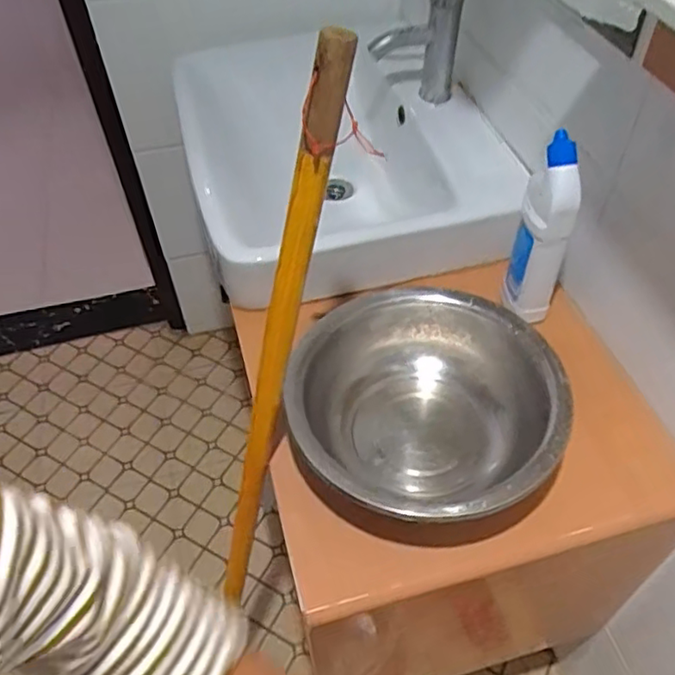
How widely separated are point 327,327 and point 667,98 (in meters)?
0.45

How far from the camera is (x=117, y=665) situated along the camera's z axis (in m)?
0.36

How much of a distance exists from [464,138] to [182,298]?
0.91m

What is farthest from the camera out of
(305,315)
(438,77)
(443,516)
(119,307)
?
(119,307)

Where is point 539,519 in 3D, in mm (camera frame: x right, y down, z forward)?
(211, 190, 666)

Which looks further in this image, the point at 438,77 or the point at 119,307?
the point at 119,307

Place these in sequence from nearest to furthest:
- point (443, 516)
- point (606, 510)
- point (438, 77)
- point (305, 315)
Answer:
point (443, 516), point (606, 510), point (305, 315), point (438, 77)

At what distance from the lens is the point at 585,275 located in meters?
0.85

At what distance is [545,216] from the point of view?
2.322 feet

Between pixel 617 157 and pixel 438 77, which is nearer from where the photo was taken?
pixel 617 157

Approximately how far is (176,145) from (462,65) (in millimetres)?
645

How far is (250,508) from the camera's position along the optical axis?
0.70m

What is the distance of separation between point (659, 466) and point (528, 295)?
0.817 feet

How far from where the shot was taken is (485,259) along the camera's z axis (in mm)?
887

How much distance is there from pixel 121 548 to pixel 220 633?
0.251 feet

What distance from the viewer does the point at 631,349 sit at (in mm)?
859

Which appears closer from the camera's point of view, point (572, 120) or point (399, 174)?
point (572, 120)

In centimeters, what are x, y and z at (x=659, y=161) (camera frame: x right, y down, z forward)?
(38.1, -20.9, 75.8)

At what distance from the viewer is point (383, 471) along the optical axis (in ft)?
2.33

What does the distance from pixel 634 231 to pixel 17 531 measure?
2.560 ft

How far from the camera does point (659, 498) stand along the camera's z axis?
670 mm

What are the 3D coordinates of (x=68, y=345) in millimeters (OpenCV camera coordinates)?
(-738, 22, 1751)

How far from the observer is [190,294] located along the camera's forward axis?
166.0 centimetres
